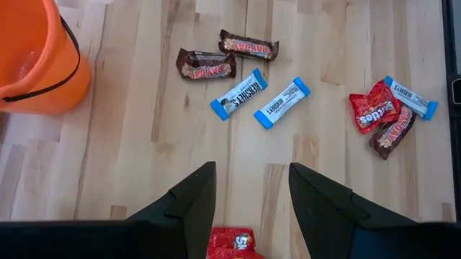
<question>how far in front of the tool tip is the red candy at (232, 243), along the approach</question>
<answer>161 mm along the approach axis.</answer>
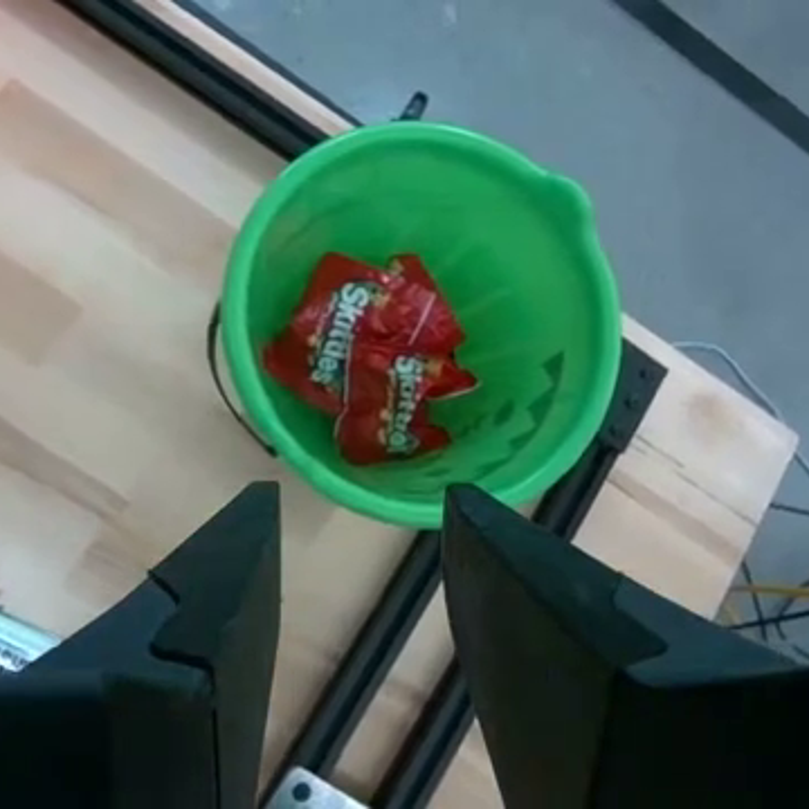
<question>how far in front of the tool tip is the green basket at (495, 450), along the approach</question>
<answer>214 mm along the approach axis.</answer>
